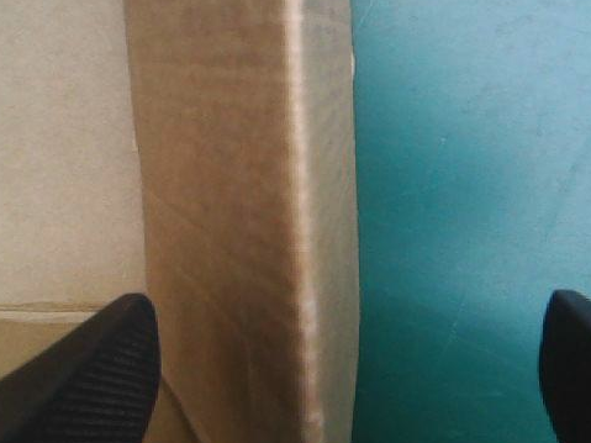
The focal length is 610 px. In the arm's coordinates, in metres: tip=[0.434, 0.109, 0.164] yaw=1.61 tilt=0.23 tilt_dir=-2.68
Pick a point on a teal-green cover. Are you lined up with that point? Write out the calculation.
Teal-green cover: pixel (545, 49)
Going straight down, the gripper lands at: (364, 237)
Gap right in the picture ≈ 0.053 m
Gap up in the picture ≈ 0.060 m
Picture right, in the arm's axes = (cos(yaw), sin(yaw)) = (cos(1.61), sin(1.61)) = (-0.039, 0.999)
Picture up, in the arm's axes = (-sin(yaw), cos(yaw)) = (-0.999, -0.039)
Move = gap right × picture right + gap up × picture up = 0.053 × (-0.039, 0.999) + 0.060 × (-0.999, -0.039) = (-0.062, 0.051) m
New position = tip + move = (0.434, 0.109) + (-0.062, 0.051) = (0.372, 0.160) m
Length of the move = √((-0.062)² + 0.051²) = 0.080 m
Lined up (within 0.02 m)? 0.080 ≥ 0.02, so no
